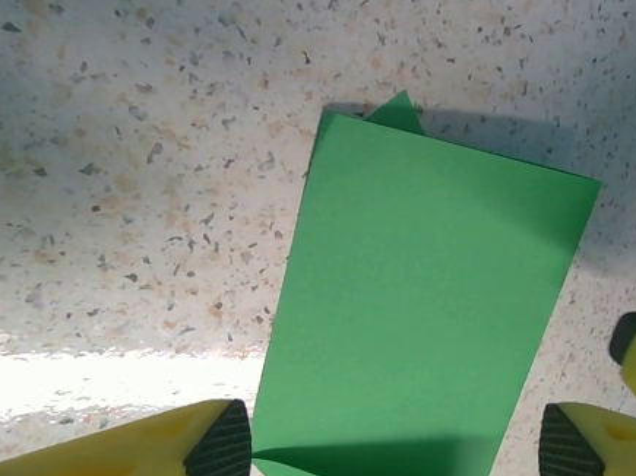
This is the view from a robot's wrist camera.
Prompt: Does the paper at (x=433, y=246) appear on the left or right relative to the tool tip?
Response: Right.

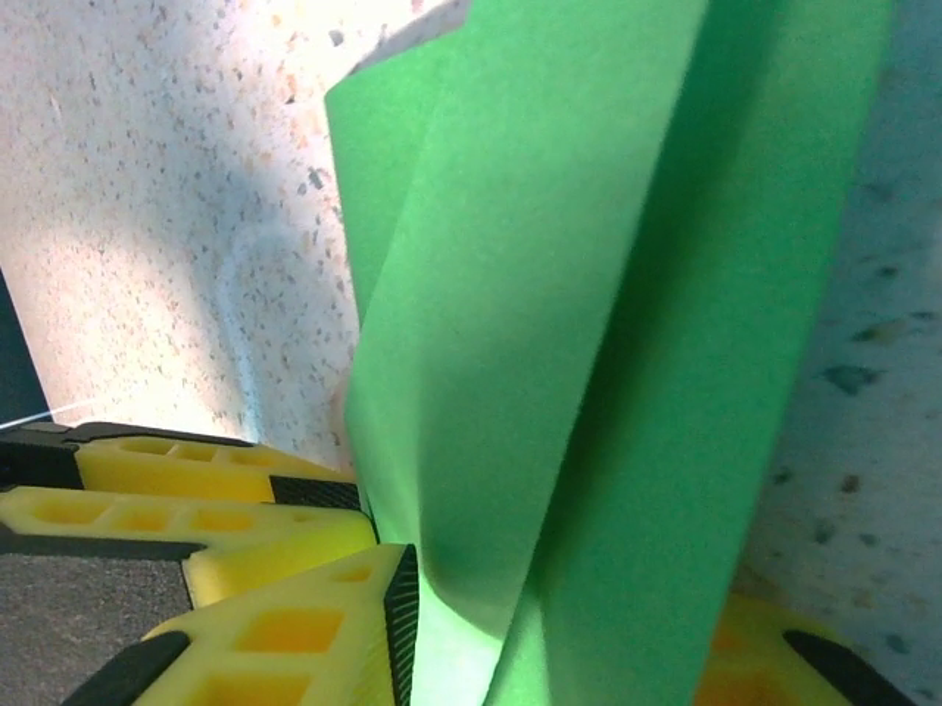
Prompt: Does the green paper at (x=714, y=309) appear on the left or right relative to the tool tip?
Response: Right.

